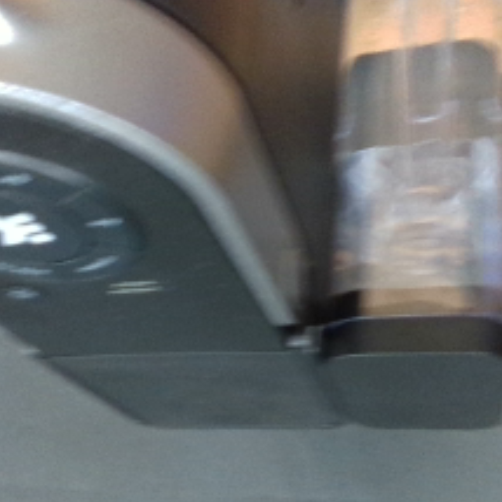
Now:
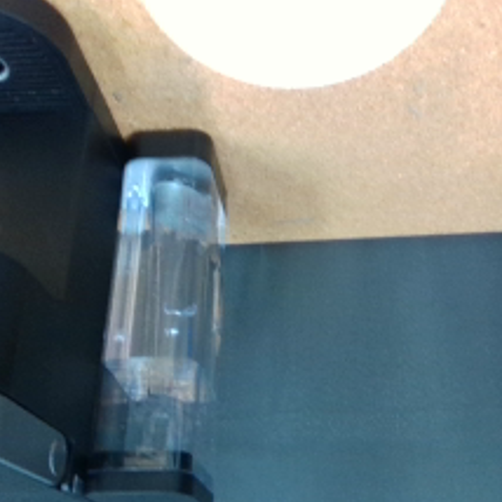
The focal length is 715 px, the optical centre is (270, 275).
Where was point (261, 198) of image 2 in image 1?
out of view
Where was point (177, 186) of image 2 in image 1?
out of view
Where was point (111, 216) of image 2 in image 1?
out of view
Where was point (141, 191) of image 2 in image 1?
out of view
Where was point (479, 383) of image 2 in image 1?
out of view
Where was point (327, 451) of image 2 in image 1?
out of view
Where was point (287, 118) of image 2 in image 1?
out of view
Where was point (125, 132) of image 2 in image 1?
out of view
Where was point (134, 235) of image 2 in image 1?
out of view
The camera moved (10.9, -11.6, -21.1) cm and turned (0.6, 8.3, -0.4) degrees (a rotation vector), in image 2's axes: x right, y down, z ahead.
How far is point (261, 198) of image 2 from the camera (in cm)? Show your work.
Same point in image 1: out of view, so can't triangulate
Estimated depth ≈ 72.4 cm
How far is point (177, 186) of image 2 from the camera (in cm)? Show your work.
Same point in image 1: out of view, so can't triangulate
Estimated depth ≈ 62.2 cm
